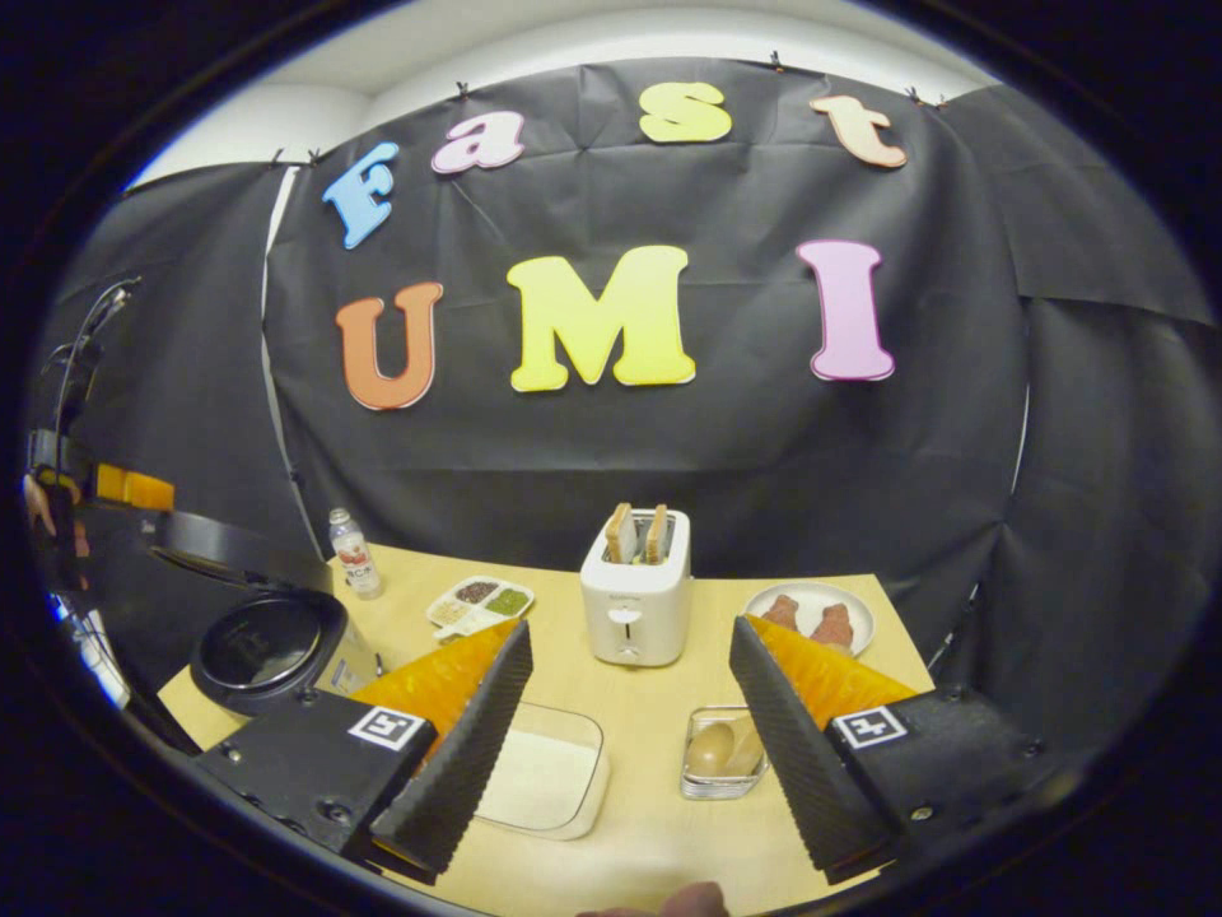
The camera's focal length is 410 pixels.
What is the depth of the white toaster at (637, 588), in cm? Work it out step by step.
True size ≈ 12.8 cm
Edges: (582, 588), (689, 588)
Size in pixels = 689 - 582 = 107 px
Depth = focal length · true size / size in pixels = 410 · 12.8 / 107 = 49.0 cm
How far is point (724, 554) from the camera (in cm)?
81.0
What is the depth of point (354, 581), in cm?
62.1
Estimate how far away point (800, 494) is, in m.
0.751
